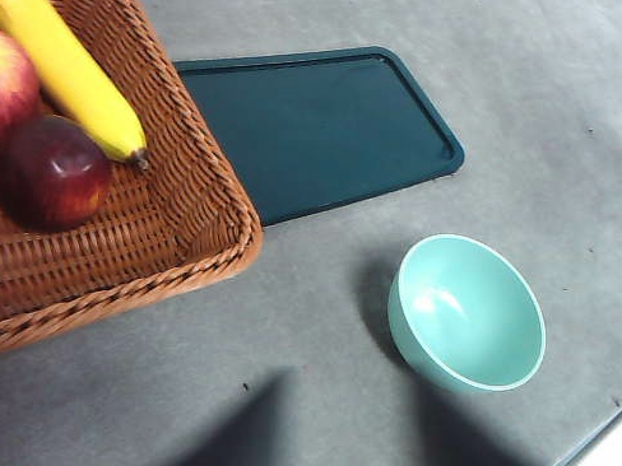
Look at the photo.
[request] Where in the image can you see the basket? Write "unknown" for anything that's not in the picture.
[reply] column 124, row 229
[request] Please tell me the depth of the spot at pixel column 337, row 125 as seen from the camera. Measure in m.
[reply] Its depth is about 0.529 m.
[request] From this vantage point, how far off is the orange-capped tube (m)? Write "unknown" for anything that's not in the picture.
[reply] unknown
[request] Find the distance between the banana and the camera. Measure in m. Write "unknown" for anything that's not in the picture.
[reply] Estimated at 0.392 m.
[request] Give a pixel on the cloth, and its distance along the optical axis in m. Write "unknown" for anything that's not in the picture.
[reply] unknown
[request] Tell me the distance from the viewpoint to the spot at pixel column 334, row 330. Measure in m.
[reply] The camera is 0.416 m from the spot at pixel column 334, row 330.
